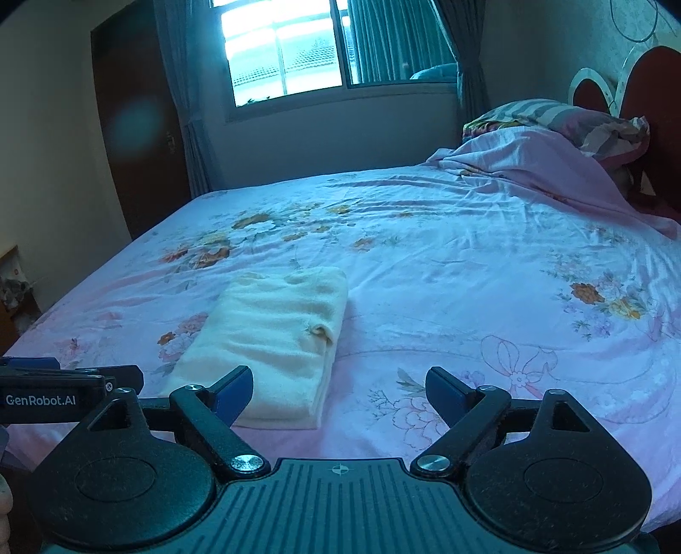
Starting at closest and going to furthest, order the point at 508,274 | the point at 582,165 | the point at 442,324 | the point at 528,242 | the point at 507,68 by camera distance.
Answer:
the point at 442,324 → the point at 508,274 → the point at 528,242 → the point at 582,165 → the point at 507,68

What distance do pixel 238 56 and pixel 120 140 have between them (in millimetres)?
1258

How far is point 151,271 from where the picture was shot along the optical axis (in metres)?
0.725

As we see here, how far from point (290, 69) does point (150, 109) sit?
1.164 m

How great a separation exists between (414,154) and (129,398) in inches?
86.42

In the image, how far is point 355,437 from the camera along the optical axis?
27.2 centimetres

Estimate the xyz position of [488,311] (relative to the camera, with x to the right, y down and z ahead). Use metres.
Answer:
(0.201, 0.023, 0.399)

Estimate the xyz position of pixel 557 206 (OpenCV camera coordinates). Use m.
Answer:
(0.599, -0.243, 0.701)

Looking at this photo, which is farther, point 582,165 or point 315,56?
point 315,56

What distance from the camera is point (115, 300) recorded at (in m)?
0.622

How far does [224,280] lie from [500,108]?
1267 millimetres

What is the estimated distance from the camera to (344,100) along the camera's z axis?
1.850 metres

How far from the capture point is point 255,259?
667mm

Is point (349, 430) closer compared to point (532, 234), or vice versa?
point (349, 430)

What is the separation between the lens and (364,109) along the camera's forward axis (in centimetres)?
186.1

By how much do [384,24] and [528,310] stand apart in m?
2.448

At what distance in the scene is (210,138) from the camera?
2.021 m

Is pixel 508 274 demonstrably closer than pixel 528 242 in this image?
Yes

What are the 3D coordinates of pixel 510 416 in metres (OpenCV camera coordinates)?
(0.050, 0.036, 0.078)

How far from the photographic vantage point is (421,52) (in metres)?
1.833

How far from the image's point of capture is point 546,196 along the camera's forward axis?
0.736m

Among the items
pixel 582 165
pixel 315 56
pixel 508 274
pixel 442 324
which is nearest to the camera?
pixel 442 324

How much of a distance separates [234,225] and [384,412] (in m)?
0.804
